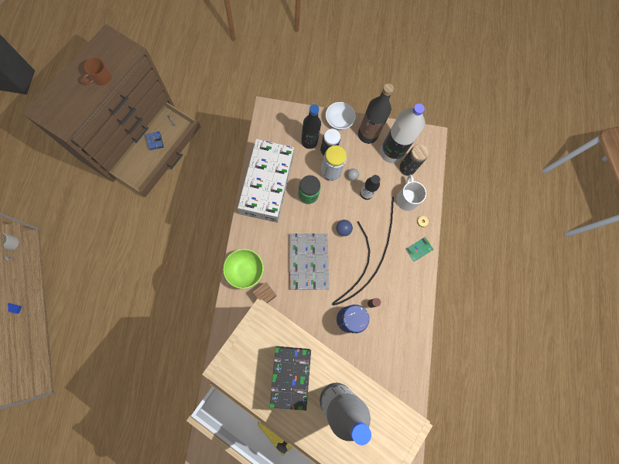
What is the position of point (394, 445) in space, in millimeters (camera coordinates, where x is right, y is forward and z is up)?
(188, 913, -472)

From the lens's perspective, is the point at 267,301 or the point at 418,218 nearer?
the point at 267,301

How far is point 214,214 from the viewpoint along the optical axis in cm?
217.9

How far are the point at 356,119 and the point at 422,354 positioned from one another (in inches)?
33.84

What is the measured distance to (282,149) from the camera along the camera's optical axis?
139.4 cm

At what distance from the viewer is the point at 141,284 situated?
2.075 meters

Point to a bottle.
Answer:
[346,414]

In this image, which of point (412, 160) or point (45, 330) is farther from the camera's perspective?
point (45, 330)

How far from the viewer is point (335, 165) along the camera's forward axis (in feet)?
4.342

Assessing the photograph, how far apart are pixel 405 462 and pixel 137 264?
164.5cm

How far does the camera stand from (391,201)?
1.462 m

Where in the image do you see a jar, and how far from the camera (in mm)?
(309, 189), 1341 mm

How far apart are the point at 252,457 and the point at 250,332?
1.082 ft

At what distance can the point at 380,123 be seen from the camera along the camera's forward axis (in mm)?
1357

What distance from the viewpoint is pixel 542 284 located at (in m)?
2.211

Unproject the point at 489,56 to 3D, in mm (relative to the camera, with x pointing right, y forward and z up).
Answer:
(1096, 2509, 1067)

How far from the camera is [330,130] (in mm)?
1381

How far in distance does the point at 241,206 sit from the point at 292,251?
0.744 feet

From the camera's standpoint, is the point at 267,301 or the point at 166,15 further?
the point at 166,15
